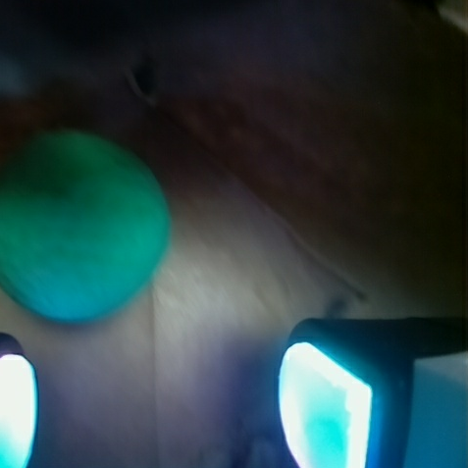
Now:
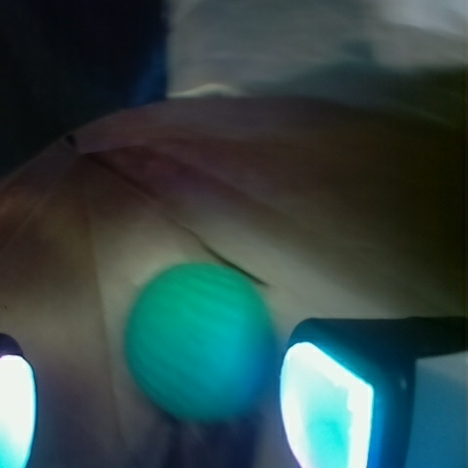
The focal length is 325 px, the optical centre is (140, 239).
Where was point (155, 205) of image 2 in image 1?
[233, 183]
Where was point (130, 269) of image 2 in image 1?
[194, 253]
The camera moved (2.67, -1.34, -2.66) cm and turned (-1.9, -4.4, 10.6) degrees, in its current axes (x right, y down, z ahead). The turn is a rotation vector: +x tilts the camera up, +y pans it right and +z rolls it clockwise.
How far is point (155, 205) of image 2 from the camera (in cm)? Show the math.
Same point in image 1: (233, 183)
Lens distortion: small
Without the rotation = (233, 183) rotated by (1.9, 4.4, -10.6) degrees = (248, 151)
Disparity in x = 248 - 155 = 93 px
Pixels from centre = 248 - 140 = 108 px
Depth = (focal length * move right - pixels from centre * move ahead) / disparity = (325 * 2.67 - 108 * (-2.66)) / 93 = (867.75 - (-287.28)) / 93 = 1155.03 / 93 = 12.4 cm
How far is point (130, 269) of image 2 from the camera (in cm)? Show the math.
Same point in image 1: (194, 253)
Lens distortion: small
Without the rotation = (194, 253) rotated by (1.9, 4.4, -10.6) degrees = (221, 230)
Disparity in x = 221 - 130 = 91 px
Pixels from centre = 221 - 140 = 81 px
Depth = (focal length * move right - pixels from centre * move ahead) / disparity = (325 * 2.67 - 81 * (-2.66)) / 91 = (867.75 - (-215.46)) / 91 = 1083.21 / 91 = 11.9 cm
